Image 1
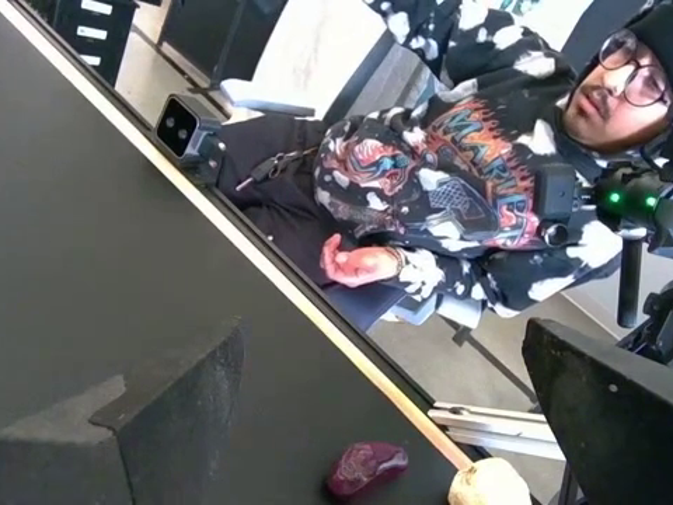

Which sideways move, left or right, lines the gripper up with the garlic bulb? right
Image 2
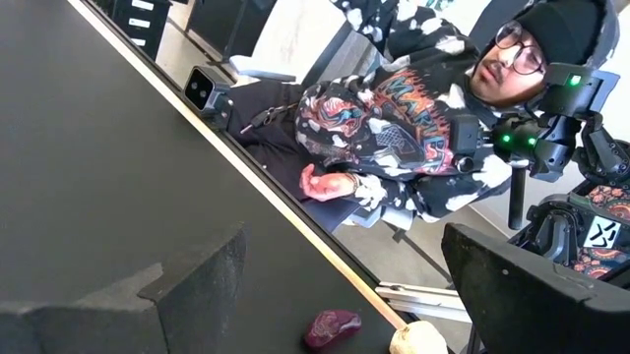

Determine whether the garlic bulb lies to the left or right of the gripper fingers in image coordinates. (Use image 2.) right
